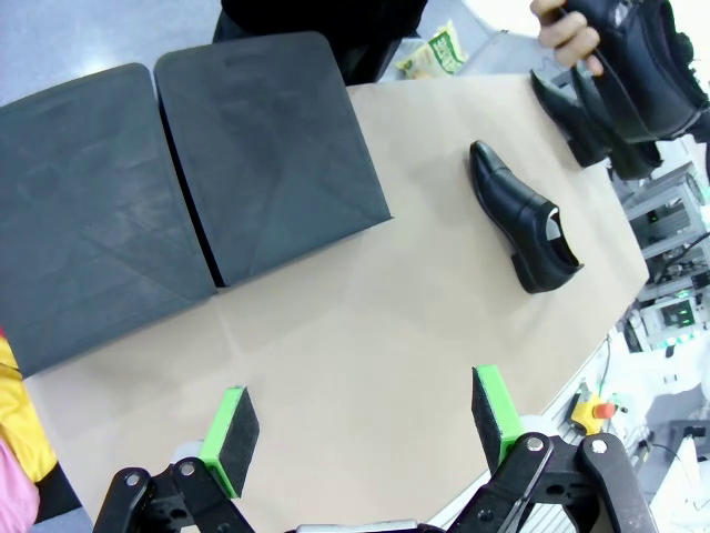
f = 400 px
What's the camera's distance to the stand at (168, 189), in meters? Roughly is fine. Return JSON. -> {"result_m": 0.34}
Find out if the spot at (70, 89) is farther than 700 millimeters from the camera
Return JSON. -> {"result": false}
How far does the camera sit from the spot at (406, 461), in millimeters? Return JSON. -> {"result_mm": 465}
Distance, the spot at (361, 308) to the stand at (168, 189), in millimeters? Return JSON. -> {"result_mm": 266}
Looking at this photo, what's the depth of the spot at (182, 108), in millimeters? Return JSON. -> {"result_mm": 348}
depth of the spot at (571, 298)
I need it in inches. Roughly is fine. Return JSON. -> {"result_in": 27}
